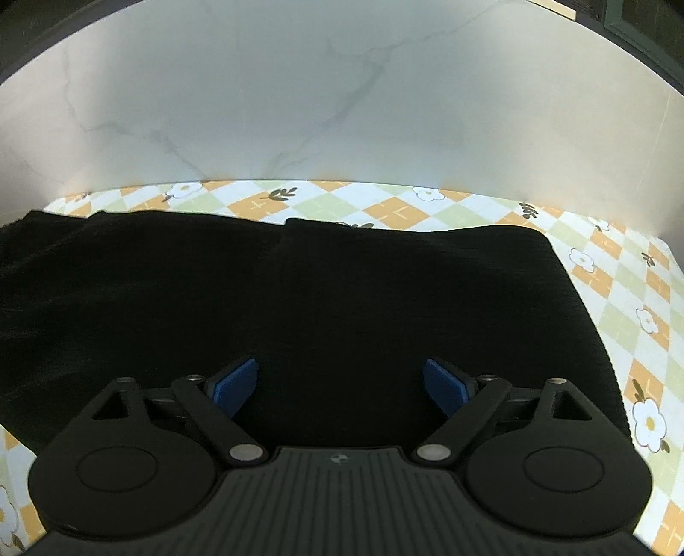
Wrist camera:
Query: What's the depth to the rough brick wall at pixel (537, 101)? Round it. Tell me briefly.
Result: The camera can't see the rough brick wall from here.
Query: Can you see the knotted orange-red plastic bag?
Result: No.
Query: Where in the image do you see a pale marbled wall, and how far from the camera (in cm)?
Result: (342, 107), 33 centimeters
